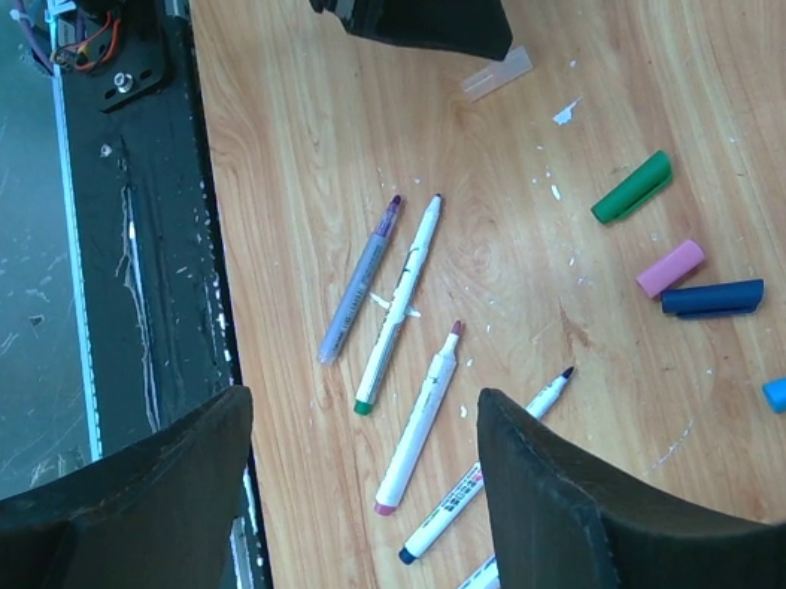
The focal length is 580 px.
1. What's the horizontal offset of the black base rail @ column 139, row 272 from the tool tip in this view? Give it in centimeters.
16.9 centimeters left
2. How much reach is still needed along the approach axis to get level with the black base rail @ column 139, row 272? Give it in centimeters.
21.1 centimeters
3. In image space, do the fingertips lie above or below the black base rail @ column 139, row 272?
below
